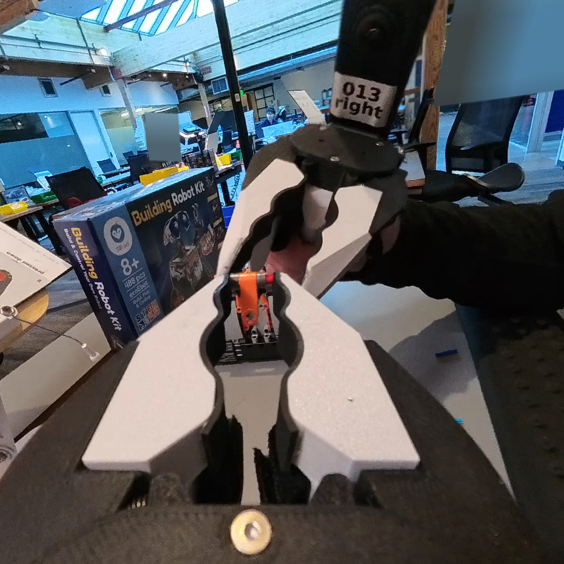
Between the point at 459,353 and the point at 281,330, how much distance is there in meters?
0.358

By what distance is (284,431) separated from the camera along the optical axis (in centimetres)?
7.1

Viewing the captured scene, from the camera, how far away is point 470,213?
375 millimetres

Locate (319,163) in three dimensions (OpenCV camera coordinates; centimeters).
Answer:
(2.2, -7.5, 21.6)

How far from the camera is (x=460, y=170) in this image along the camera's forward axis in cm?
244.6

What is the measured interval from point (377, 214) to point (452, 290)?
0.785 ft

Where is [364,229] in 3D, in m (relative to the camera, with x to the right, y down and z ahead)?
(0.042, -0.027, 0.178)

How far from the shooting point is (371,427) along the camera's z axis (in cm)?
6.9

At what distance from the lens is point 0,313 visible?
0.256m

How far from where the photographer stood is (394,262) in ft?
1.093

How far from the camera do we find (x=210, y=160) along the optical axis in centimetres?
337.6

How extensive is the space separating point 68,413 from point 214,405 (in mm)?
33

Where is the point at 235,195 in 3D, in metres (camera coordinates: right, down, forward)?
(-0.655, -1.156, 4.421)

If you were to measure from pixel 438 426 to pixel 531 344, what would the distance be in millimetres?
369

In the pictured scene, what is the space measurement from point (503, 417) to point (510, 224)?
0.666ft

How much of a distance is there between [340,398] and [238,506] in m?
0.035

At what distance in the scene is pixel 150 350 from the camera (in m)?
0.086

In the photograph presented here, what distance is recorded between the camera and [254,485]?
270 millimetres
